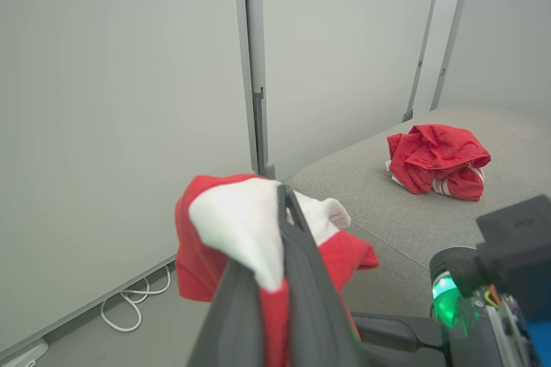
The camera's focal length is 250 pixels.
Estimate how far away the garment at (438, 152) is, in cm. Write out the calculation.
Physical size ≈ 12.1 cm
Edge pixels: (434, 189), (441, 125)
Size in pixels = √((441 − 434)² + (189 − 125)²) = 64 px
Depth = focal length × physical size / size in pixels = 250 × 12.1 / 64 = 47.3 cm
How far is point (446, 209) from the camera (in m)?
0.431
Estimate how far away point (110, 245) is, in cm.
59.2
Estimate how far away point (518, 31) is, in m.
0.961
